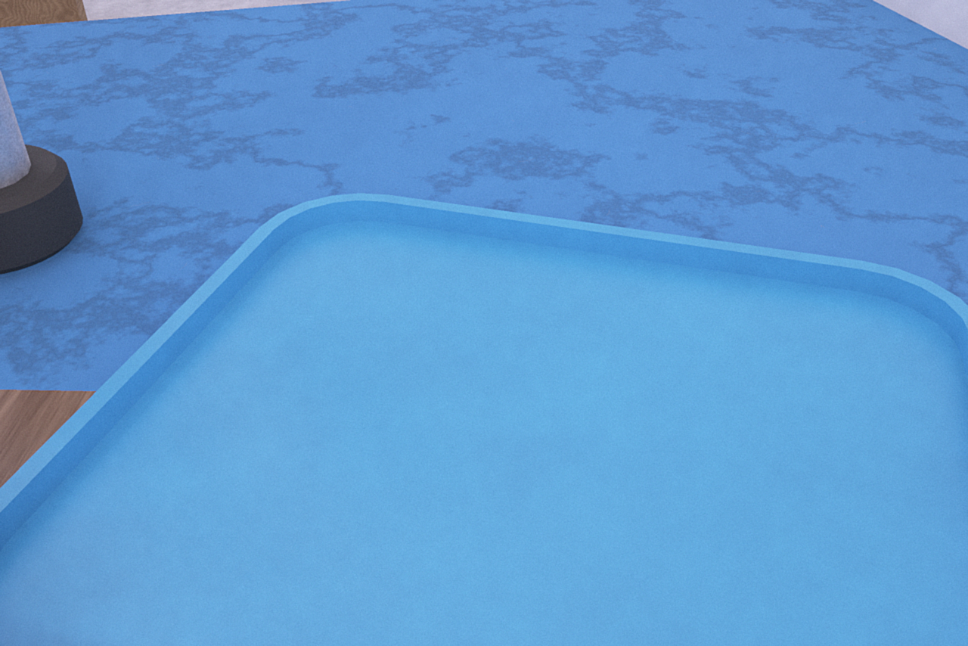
Does the point at (594, 121) appear closer to the camera than the point at (786, 281) in this picture? (yes/no)
No
Report the depth value at the point at (772, 364). Reply in plain English.
The distance between the lens and the point at (772, 364) is 35.5cm.
does the camera sit more than 20cm from the point at (702, 582)
(yes/no)
Yes
